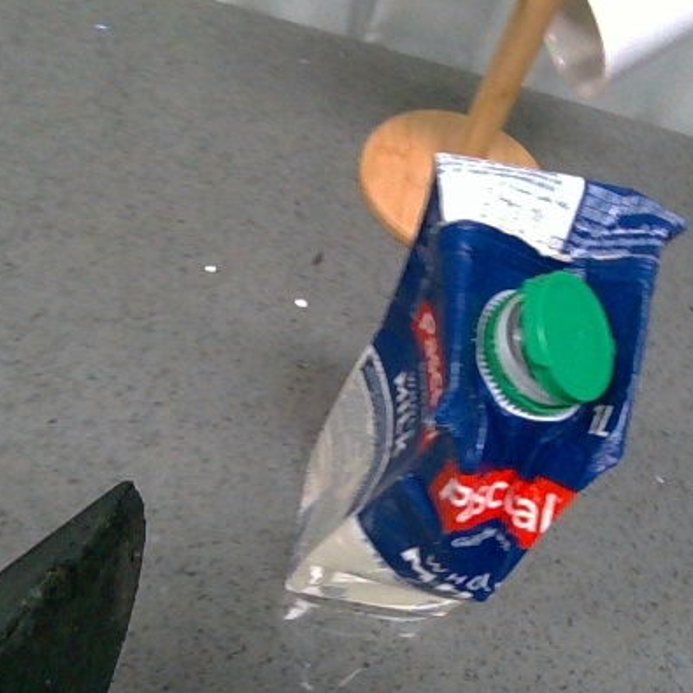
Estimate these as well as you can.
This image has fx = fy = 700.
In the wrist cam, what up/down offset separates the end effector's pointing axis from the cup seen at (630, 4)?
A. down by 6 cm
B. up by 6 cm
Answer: B.
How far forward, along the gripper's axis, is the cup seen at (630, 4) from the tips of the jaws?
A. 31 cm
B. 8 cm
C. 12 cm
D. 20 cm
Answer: A.
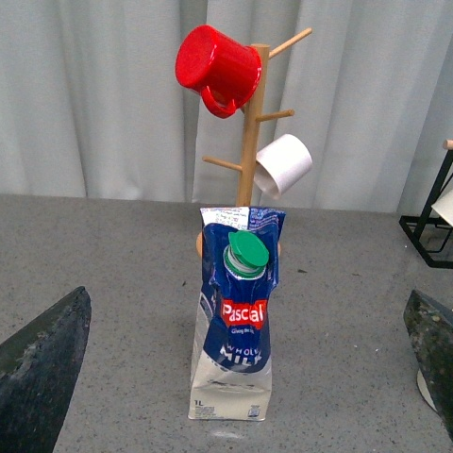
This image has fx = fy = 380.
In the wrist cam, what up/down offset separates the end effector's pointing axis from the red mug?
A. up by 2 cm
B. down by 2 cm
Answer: A.
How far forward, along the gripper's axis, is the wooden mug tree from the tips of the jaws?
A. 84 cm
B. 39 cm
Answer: B.
